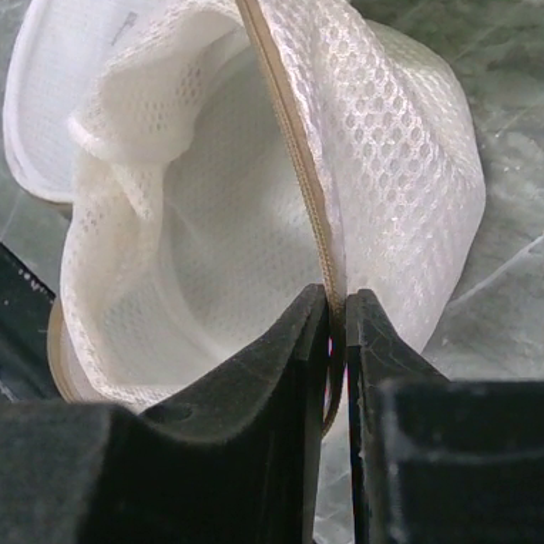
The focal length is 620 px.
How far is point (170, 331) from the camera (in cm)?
20.9
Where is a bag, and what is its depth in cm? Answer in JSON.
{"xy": [318, 192], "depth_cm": 14.2}
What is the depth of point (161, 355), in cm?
20.3
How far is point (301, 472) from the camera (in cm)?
8.6
